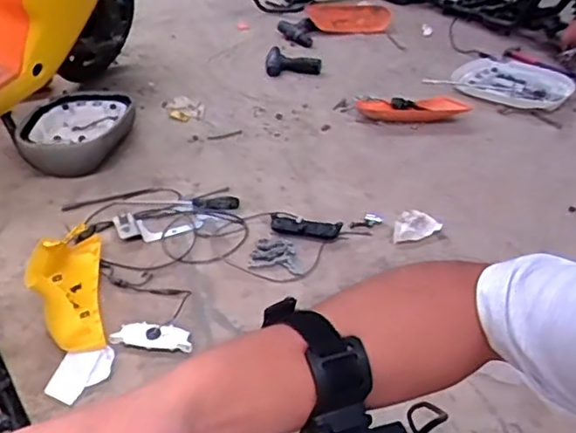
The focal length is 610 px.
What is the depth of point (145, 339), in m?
1.149
